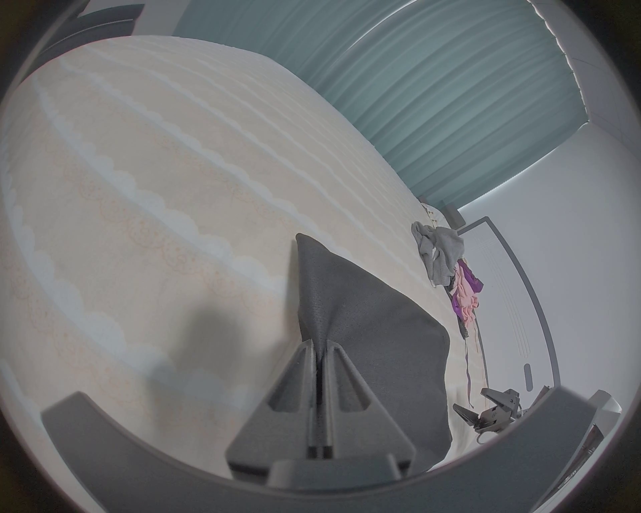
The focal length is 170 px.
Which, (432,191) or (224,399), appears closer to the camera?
(224,399)

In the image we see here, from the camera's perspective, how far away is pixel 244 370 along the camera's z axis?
8.3cm

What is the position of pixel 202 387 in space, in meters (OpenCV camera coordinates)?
(-0.060, 0.067, 0.065)

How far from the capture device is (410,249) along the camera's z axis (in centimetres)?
39.1

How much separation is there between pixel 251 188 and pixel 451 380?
513 mm

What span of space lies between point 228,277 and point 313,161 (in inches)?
8.96

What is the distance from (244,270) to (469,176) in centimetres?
194.3

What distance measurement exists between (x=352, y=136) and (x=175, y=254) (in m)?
0.75

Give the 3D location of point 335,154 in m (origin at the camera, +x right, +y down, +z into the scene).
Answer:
(0.032, -0.219, 0.337)

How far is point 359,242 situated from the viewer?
9.11 inches

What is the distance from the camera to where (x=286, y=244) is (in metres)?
0.15

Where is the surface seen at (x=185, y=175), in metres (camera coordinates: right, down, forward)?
(-0.104, -0.063, 0.106)

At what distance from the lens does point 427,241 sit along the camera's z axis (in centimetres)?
46.7

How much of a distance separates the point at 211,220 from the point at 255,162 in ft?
0.31

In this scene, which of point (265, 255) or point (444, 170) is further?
point (444, 170)

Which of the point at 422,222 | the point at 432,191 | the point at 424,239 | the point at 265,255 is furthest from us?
the point at 432,191

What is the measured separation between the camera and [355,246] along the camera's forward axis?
220 mm

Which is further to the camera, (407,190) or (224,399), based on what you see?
(407,190)

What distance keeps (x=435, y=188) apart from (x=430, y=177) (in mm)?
138

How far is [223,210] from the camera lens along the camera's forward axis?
0.12 m

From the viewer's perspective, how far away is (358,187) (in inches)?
13.04

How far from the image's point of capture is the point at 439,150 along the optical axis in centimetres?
112.6

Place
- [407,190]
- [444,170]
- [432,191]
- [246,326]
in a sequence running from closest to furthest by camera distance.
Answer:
1. [246,326]
2. [407,190]
3. [444,170]
4. [432,191]
